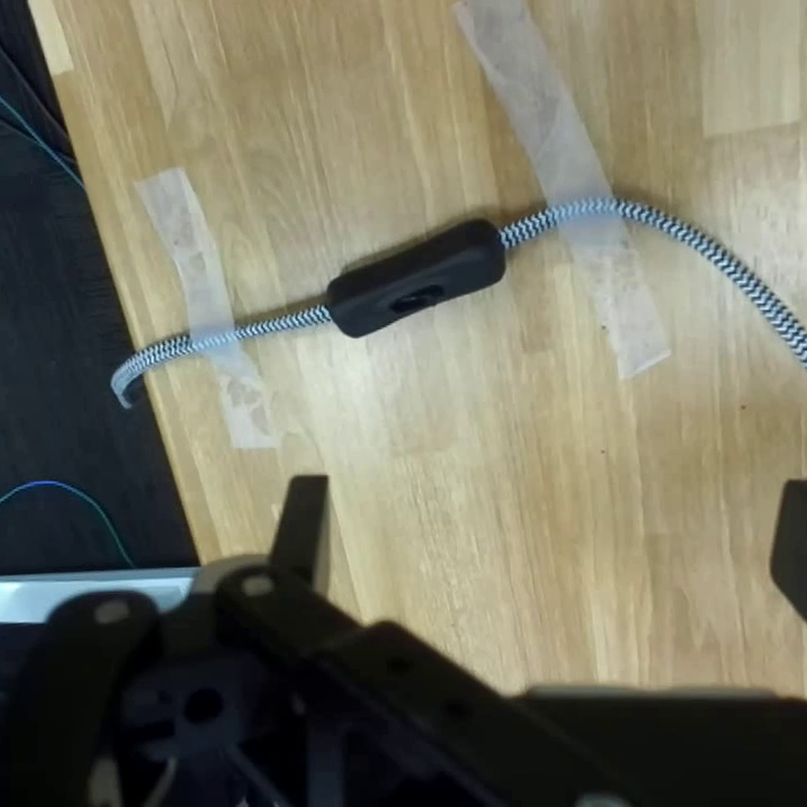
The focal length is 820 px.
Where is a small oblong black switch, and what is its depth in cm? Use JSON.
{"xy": [446, 267], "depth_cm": 25.3}
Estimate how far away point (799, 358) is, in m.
0.245
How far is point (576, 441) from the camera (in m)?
0.292
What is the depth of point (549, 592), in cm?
31.9
